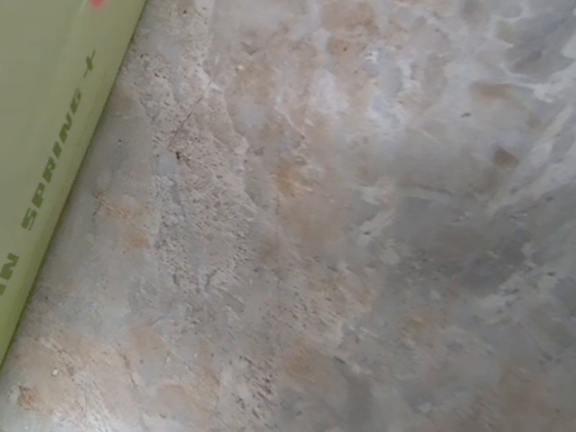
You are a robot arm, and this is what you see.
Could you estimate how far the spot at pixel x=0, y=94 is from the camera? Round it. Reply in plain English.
The distance from the camera to the spot at pixel x=0, y=94 is 12 cm.
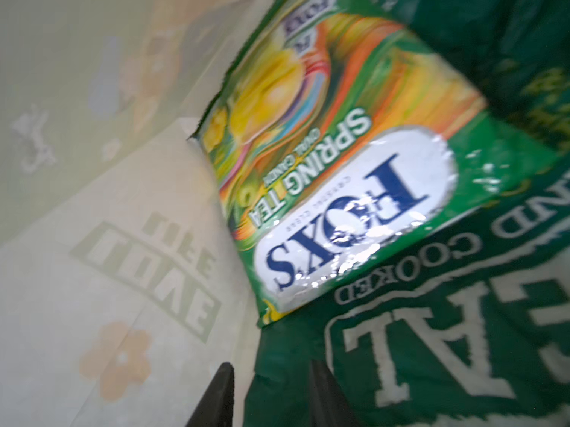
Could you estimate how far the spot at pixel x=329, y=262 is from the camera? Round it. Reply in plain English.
The distance from the camera to the spot at pixel x=329, y=262 is 11 cm.
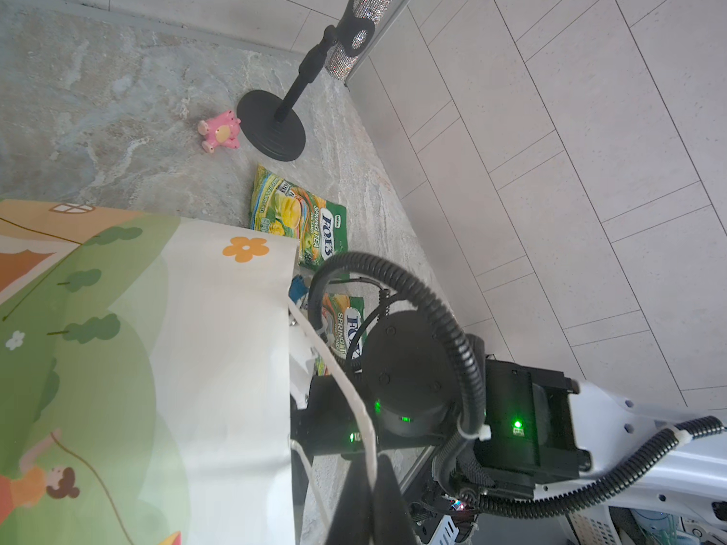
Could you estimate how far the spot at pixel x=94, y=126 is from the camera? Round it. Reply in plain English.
The distance from the camera to the spot at pixel x=94, y=126 is 37 cm.
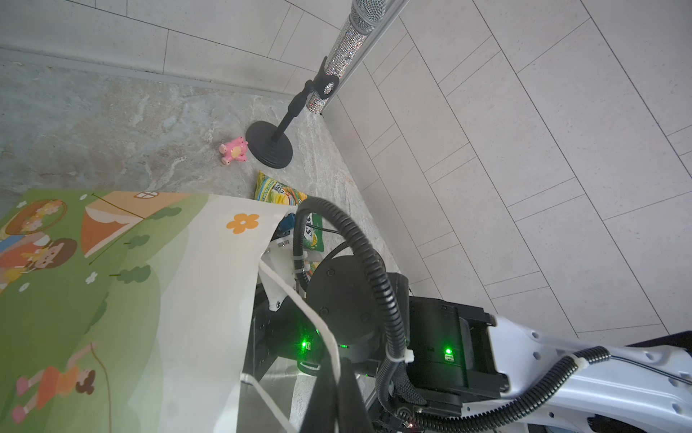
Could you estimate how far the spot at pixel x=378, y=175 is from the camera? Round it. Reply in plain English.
The distance from the camera to the spot at pixel x=378, y=175 is 77 cm.
